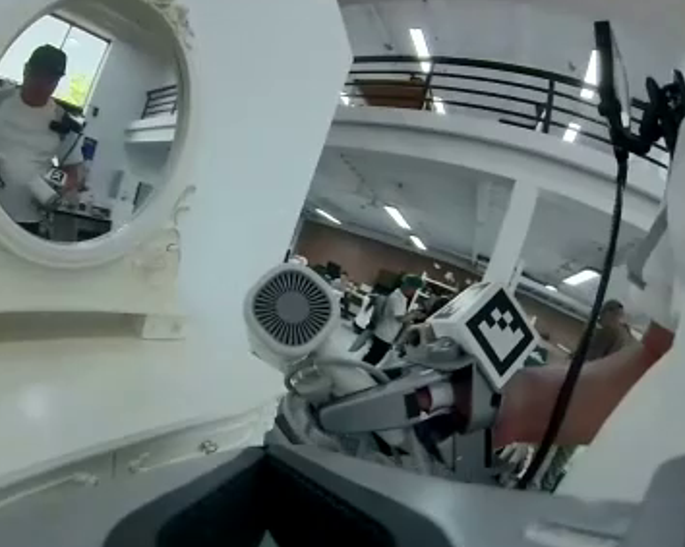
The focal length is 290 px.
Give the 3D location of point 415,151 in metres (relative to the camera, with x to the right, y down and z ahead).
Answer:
(0.757, -1.216, 2.980)

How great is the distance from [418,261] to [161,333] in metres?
5.061

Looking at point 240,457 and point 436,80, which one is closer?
point 240,457

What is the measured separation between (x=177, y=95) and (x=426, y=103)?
3.318 meters

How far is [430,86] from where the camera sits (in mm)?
3205

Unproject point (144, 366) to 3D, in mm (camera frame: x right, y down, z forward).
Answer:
(-407, 192, 493)

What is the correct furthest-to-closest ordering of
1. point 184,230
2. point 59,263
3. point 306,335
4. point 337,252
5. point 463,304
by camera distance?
point 337,252 > point 184,230 > point 59,263 > point 463,304 > point 306,335

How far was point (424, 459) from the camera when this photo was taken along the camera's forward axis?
0.234 metres

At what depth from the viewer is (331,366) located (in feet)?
0.750

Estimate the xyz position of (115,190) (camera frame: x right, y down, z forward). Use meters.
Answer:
(-0.545, -0.230, 0.576)

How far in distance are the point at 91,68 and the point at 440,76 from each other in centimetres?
362.2

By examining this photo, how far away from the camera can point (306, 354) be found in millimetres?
217

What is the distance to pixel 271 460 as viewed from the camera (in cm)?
8.8

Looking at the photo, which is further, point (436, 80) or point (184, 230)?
point (436, 80)

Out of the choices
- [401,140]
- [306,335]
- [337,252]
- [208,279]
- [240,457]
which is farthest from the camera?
[337,252]

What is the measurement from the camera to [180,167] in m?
0.671

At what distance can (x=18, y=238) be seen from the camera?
349mm

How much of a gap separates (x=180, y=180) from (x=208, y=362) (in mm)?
491

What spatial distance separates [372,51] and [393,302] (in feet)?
9.831

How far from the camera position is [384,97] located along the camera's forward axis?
11.048 feet

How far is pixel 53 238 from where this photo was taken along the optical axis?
0.445m

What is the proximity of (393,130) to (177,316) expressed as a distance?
3.007m

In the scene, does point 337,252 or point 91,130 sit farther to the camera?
point 337,252
